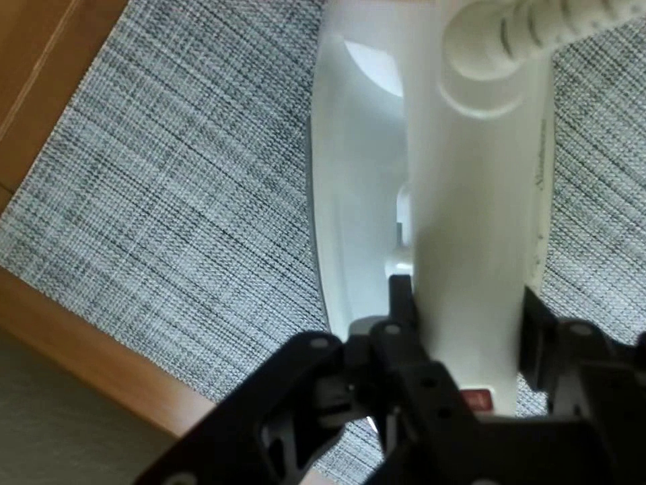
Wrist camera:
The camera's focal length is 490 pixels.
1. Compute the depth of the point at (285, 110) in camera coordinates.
280 mm, roughly.
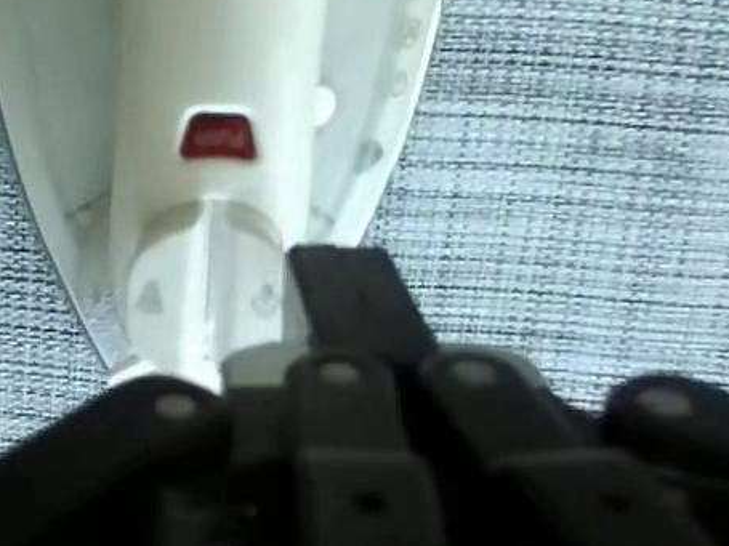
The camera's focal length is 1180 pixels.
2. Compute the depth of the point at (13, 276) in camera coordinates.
311 mm, roughly.
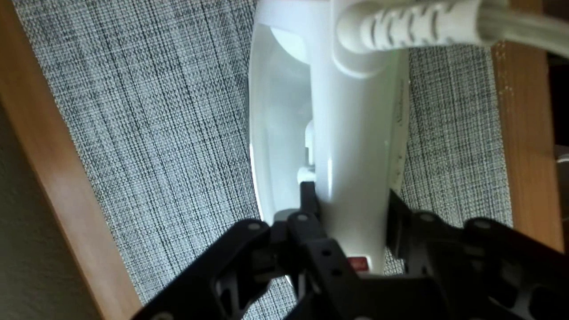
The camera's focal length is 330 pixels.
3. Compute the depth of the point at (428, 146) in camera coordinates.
267 mm, roughly.
